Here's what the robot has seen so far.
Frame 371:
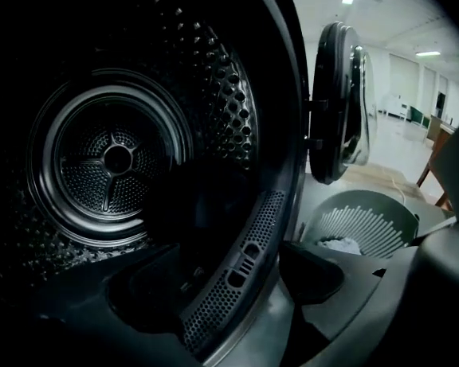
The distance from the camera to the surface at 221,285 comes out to 14.3 cm.
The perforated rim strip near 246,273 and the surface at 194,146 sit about 43.6 cm from each other.
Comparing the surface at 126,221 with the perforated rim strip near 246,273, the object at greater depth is the surface at 126,221.
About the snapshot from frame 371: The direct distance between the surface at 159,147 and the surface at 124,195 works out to 22.5 cm.
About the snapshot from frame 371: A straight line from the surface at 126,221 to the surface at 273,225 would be 47.9 cm long.
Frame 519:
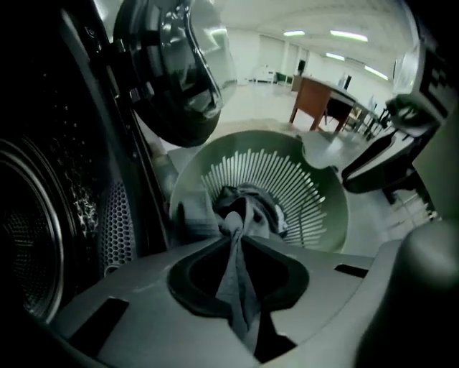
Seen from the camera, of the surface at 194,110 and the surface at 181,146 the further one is the surface at 181,146.
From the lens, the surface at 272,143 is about 28.7 cm away.
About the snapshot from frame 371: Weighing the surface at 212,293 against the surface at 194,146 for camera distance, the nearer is the surface at 212,293.
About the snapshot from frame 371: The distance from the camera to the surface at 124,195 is 34.4 cm.
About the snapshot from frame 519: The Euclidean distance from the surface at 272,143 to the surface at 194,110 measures 21.5 cm.
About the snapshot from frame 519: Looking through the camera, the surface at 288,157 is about 29.8 cm away.
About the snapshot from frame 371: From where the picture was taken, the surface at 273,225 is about 20.1 cm away.
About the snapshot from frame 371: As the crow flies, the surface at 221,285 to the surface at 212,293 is 1.7 cm.
